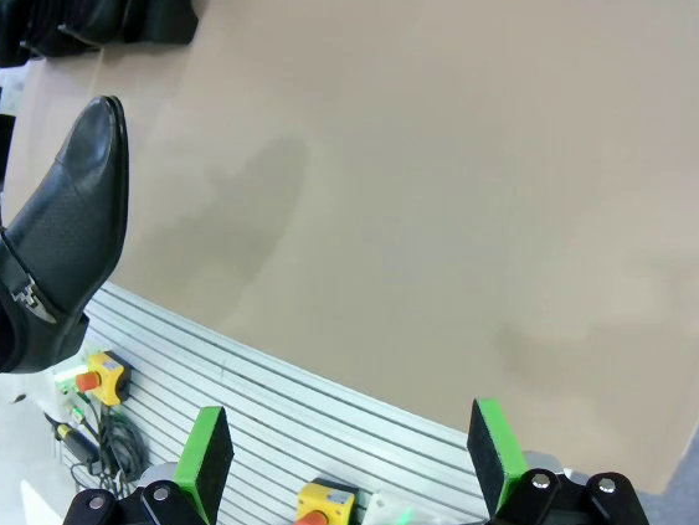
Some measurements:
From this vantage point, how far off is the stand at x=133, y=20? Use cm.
47.2 centimetres or so.
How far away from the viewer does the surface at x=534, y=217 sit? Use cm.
Looks like 37.9 centimetres.
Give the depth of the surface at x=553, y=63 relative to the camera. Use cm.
Looks like 36.4 centimetres.
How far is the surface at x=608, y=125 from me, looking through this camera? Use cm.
I'd say 34.7 centimetres.
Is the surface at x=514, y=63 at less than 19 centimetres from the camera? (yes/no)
no
